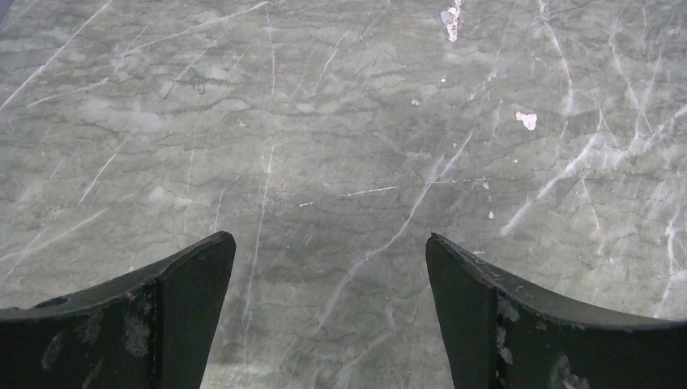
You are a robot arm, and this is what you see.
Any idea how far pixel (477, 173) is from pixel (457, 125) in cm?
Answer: About 3.0 centimetres.
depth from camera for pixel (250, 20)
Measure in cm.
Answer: About 21.6 centimetres.
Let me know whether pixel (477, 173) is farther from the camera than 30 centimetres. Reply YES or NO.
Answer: NO.
